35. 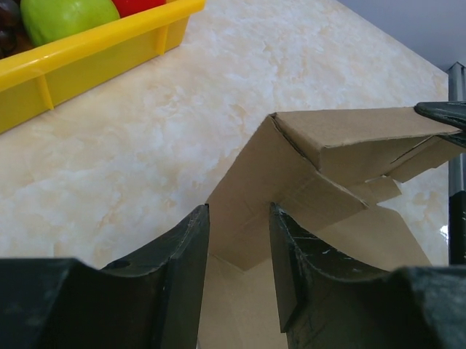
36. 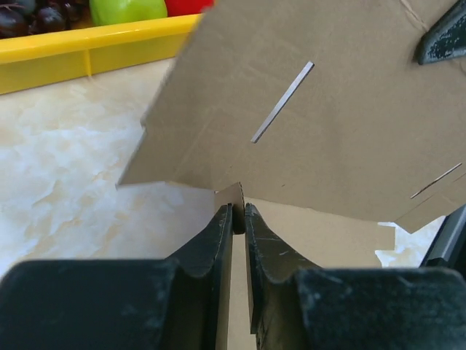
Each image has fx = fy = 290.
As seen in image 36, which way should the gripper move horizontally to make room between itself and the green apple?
right
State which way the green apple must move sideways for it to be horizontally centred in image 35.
right
